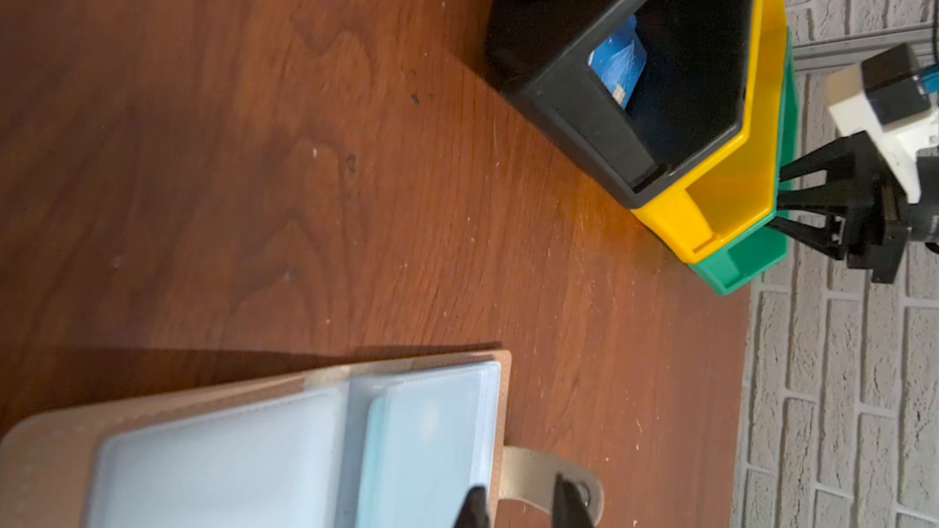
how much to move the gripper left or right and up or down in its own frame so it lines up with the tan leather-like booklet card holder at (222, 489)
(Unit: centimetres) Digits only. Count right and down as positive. (-7.6, 2.1)
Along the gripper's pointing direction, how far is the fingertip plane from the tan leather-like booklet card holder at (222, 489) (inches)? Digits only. 0.6
